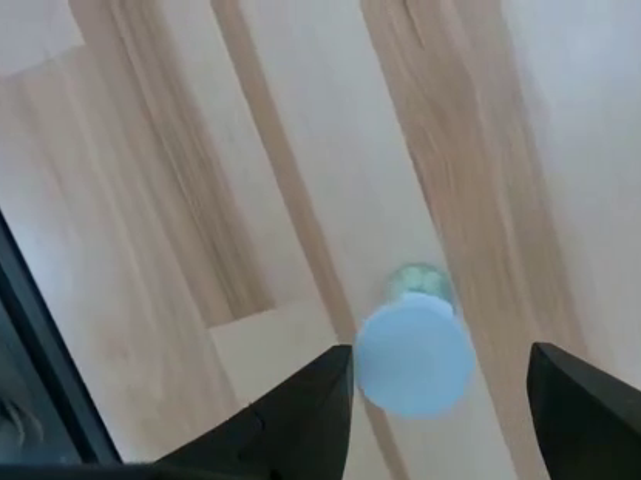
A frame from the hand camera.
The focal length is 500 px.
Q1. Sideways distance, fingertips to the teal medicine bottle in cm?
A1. Left 0.7 centimetres

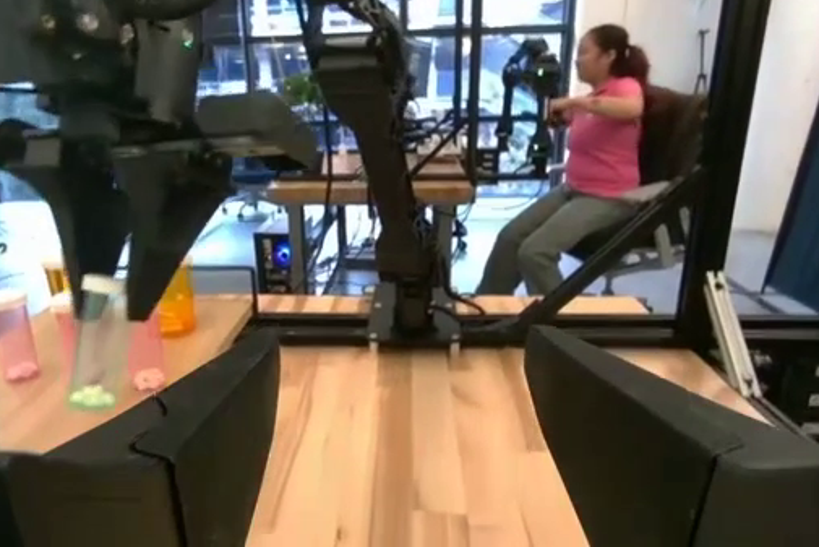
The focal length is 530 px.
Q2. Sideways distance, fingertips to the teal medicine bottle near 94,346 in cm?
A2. Left 13.6 centimetres

